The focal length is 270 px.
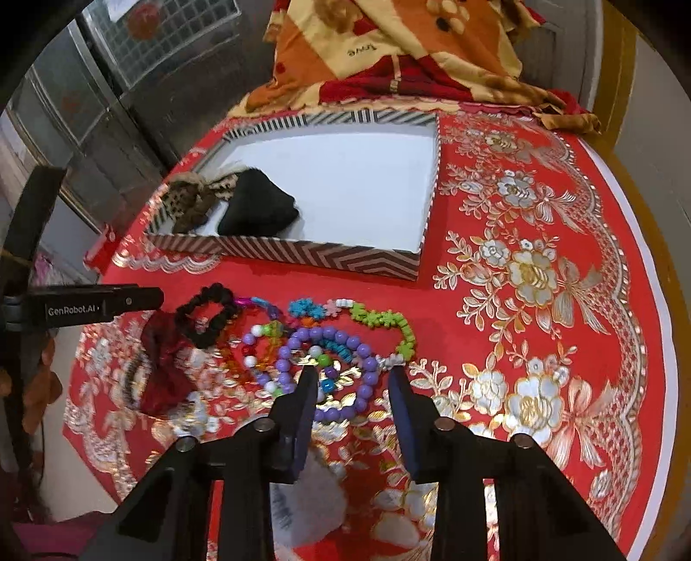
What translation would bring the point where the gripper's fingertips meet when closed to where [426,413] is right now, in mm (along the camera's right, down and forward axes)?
(26, 1, -43)

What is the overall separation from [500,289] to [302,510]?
0.649 ft

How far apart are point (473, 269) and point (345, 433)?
154mm

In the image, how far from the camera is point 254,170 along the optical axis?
175mm

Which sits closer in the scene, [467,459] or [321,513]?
[467,459]

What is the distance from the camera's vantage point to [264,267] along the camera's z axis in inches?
9.16

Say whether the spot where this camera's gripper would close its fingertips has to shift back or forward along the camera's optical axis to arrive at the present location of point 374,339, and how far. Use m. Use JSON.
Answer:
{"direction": "forward", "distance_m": 0.055}

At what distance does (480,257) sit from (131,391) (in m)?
0.365

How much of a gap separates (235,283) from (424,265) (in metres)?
0.167

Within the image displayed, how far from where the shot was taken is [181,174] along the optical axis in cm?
27.6

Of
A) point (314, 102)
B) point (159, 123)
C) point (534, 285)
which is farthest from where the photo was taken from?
point (159, 123)

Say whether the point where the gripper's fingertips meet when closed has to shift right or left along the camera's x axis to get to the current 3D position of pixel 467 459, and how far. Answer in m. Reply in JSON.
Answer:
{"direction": "right", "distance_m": 0.032}

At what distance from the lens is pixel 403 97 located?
349 millimetres

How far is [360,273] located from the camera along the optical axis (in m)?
0.210

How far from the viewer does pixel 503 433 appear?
0.453ft

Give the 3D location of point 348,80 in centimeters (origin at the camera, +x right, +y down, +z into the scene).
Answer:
(0.0, -41.7, 36.1)

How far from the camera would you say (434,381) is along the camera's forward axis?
0.538ft

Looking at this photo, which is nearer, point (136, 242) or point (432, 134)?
point (432, 134)

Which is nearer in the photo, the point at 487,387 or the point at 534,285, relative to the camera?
the point at 487,387

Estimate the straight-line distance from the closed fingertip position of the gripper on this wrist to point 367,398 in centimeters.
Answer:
4.1

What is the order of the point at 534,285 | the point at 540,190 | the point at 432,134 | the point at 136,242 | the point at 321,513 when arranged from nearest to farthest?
the point at 321,513 < the point at 534,285 < the point at 540,190 < the point at 432,134 < the point at 136,242

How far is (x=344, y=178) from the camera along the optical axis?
26.5cm

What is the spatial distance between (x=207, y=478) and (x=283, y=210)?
0.203 meters

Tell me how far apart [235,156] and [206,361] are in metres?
0.331

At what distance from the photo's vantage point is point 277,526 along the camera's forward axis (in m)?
0.100

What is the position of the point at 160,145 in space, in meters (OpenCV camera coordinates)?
(-0.872, -0.749, 0.835)

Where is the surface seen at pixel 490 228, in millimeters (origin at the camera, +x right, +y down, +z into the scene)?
(127, -69, 207)
